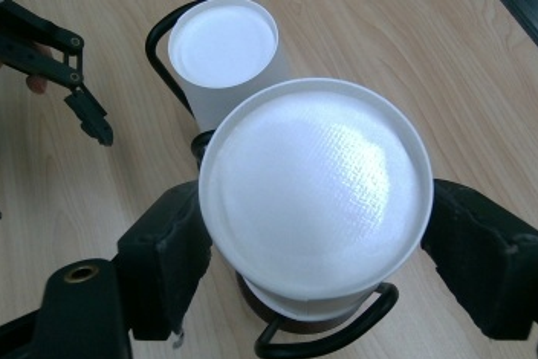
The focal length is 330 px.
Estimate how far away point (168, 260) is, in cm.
6.9
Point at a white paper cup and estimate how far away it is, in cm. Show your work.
Pixel: (226, 52)
Opposite edges: (179, 79), (277, 35)
Span in pixels = sqrt((277 - 179)^2 + (79 - 35)^2) = 107 px
Physical span ≈ 5.2 cm
Depth = focal length * physical span / span in pixels = 330 * 5.2 / 107 = 16.0 cm
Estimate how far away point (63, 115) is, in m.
0.328
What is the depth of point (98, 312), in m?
0.055
